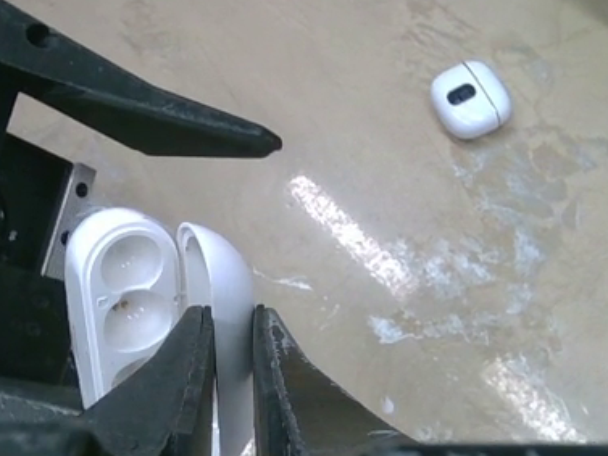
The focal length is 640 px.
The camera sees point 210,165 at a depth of 49 cm.
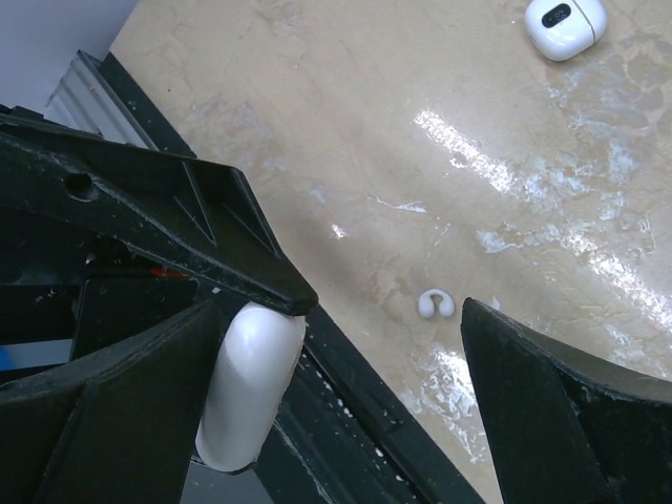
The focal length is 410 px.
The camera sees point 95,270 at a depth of 17 cm.
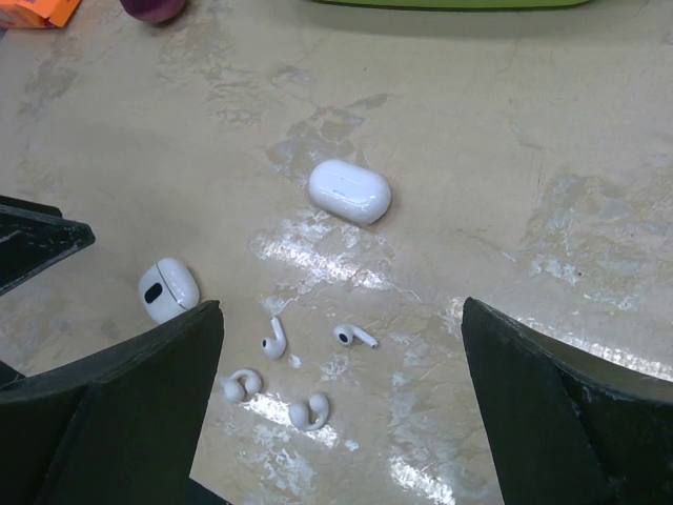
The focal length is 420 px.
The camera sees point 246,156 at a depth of 37 cm.
